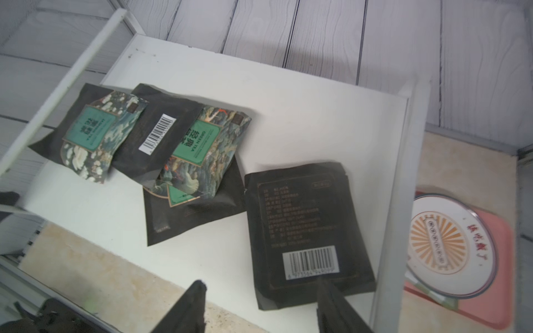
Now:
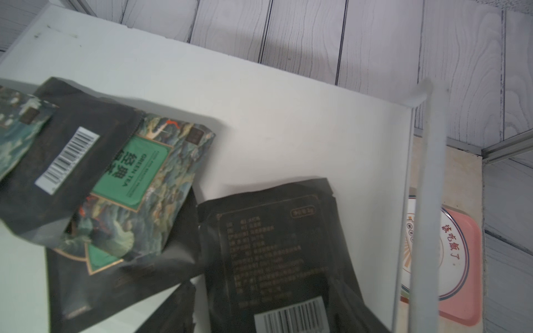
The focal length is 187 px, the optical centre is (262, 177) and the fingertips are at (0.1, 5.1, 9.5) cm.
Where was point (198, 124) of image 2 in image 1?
[239, 111]
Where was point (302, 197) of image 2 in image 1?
[321, 174]
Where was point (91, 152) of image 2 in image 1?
[171, 129]
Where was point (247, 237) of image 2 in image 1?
[278, 200]
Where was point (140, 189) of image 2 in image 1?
[202, 153]
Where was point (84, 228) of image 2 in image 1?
[167, 177]
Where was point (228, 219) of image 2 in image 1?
[265, 187]
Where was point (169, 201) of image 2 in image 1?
[220, 162]
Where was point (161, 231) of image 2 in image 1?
[215, 180]
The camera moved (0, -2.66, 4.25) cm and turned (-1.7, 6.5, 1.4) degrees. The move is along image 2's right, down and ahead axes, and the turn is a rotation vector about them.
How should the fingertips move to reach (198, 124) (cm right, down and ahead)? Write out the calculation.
Same point in image 1: (239, 111)
Lens distortion: small, but non-square pixels can throw off triangulation
Depth ≈ 11.4 cm
Right of the camera ≈ -3.9 cm
Down from the camera ≈ -3.0 cm
Offset = (right, down, depth) - fingertips = (-3.9, -3.0, 11.4) - (0.1, 5.1, 9.5) = (-4.0, -8.1, 1.9) cm
Is that point where the fingertips would close? no
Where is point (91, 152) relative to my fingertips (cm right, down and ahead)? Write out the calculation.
Same point in image 1: (171, 129)
Lens distortion: small
With the camera's turn undone = (171, 129) rotated by (1.7, -6.5, -1.4) degrees = (141, 122)
Parallax in x = 141 - 91 = 50 px
Pixels from centre = 141 - 262 = -121 px
Depth = (focal length × move right - pixels from centre × move ahead) / parallax = (187 × 0 - (-121) × 4.25) / 50 = (0 - (-514.25)) / 50 = 514.25 / 50 = 10.3 cm
Right of the camera = (x - centre x) × depth / focal length = (91 - 262) × 10.3 / 187 = -9.4 cm
Down from the camera = (y - centre y) × depth / focal length = (152 - 177) × 10.3 / 187 = -1.4 cm
Offset = (right, down, depth) - fingertips = (-9.4, -1.4, 10.3) - (0.1, 5.1, 9.5) = (-9.5, -6.5, 0.8) cm
Is that point where the fingertips would close? no
